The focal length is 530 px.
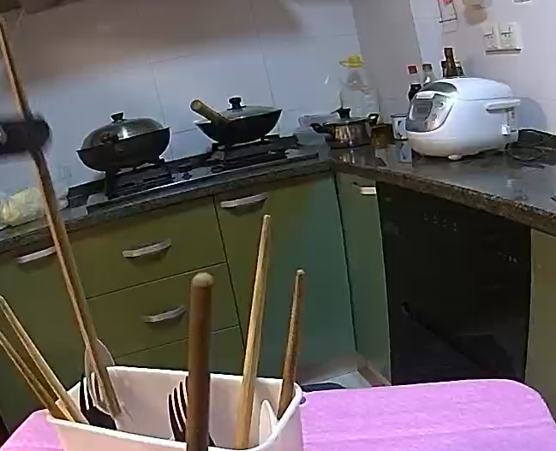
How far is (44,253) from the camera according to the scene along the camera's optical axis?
146.4 cm

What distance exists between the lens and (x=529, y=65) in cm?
146.0

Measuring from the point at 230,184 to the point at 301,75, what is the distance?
2.726 feet

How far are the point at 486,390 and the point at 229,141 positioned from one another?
146.9 centimetres

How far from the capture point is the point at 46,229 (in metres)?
1.460

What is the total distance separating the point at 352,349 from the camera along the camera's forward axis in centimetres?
188.0

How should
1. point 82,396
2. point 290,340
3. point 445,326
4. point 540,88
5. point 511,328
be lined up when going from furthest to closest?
1. point 540,88
2. point 445,326
3. point 511,328
4. point 82,396
5. point 290,340

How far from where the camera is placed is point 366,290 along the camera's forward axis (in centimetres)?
169.0

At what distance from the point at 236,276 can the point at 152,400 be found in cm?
137.0

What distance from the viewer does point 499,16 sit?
1510 mm

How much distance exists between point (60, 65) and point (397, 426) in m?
1.916

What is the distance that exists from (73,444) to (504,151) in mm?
1442

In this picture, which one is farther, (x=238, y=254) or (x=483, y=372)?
(x=238, y=254)

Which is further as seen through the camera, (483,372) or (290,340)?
(483,372)

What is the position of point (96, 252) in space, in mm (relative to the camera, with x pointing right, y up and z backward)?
(-541, -72, -1521)

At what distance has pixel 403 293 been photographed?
1.435 meters

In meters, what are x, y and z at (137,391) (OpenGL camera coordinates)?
(-0.087, -0.103, -0.310)

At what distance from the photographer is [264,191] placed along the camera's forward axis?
5.430 feet

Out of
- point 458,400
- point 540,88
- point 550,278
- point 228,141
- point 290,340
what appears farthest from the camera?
point 228,141

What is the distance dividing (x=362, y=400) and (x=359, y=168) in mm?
1078

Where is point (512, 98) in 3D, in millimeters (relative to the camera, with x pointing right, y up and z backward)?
(664, 387, -1368)

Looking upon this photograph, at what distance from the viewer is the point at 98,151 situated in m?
1.644

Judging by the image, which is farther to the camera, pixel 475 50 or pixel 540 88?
pixel 475 50
